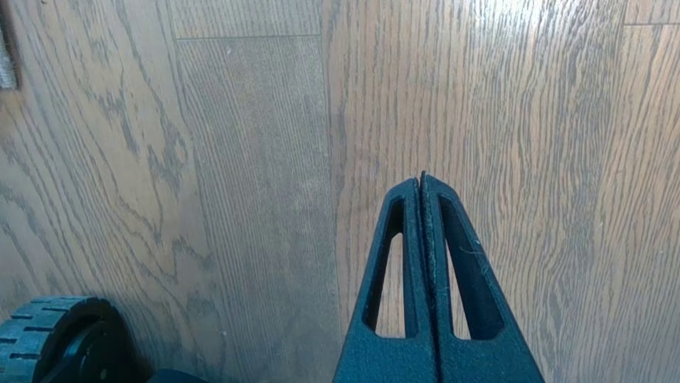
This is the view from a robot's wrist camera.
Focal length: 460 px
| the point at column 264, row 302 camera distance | 49.7 cm |
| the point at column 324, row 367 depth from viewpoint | 51.7 cm |
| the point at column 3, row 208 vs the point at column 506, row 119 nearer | The point at column 506, row 119 |
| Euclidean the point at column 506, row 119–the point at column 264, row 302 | 31.0 cm |
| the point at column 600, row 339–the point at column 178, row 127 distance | 48.9 cm |
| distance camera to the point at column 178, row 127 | 44.4 cm |
